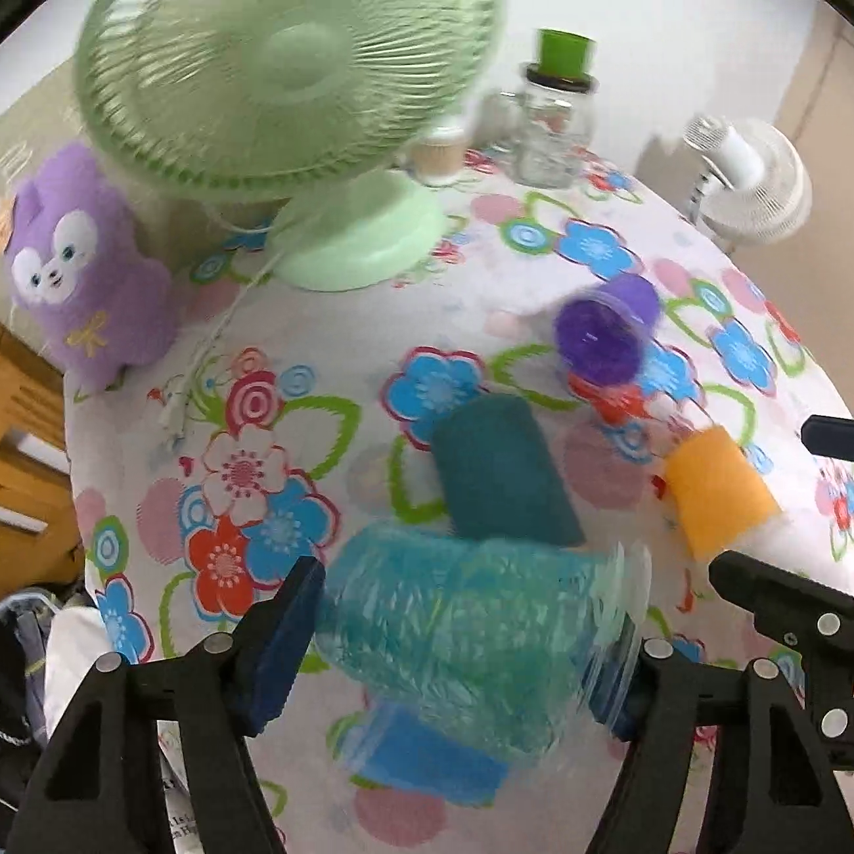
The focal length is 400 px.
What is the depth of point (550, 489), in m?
0.203
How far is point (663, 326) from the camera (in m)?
0.295
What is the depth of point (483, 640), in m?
0.082
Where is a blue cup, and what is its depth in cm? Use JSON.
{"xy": [431, 755], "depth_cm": 15.0}
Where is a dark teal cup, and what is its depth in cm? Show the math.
Location: (500, 473)
Edge pixels: (445, 503), (553, 460)
Apparent span = √((553 − 445)² + (503 − 460)²) = 116 px
Actual span ≈ 6.3 cm
Depth = focal length × actual span / apparent span = 400 × 6.3 / 116 = 21.7 cm
